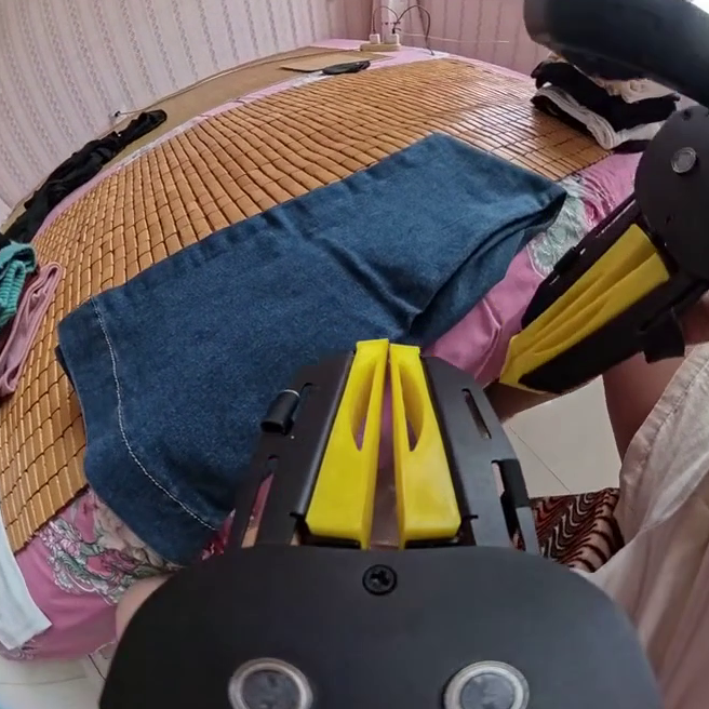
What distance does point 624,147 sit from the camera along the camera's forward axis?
405 millimetres

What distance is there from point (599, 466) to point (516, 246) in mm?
749

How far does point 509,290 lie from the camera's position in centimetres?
30.3

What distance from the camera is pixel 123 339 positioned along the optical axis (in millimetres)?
249

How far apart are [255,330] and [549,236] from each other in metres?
0.36

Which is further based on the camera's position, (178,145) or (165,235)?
(178,145)

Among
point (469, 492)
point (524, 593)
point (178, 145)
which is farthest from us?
point (178, 145)

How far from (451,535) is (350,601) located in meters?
0.03

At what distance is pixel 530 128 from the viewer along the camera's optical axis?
0.46m

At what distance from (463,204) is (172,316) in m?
0.32

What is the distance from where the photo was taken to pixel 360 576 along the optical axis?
0.158ft

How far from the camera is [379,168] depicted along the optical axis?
0.35 meters

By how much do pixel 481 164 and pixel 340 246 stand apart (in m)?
0.23

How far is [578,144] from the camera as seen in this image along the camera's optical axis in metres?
0.42

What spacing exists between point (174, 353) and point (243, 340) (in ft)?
0.22

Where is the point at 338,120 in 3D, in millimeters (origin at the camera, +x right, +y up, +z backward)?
(-47, 489, -530)

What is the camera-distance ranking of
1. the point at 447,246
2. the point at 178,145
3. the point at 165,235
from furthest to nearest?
the point at 178,145 → the point at 165,235 → the point at 447,246

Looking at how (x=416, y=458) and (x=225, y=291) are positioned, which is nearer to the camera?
(x=416, y=458)

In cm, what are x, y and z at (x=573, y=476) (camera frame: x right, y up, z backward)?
(56.9, -33.4, -63.9)

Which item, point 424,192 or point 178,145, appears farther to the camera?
point 178,145

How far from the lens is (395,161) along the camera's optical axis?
0.36 m

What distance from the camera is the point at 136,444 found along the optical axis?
199 millimetres

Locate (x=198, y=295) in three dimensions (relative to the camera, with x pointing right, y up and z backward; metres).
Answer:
(-0.152, 0.055, -0.273)
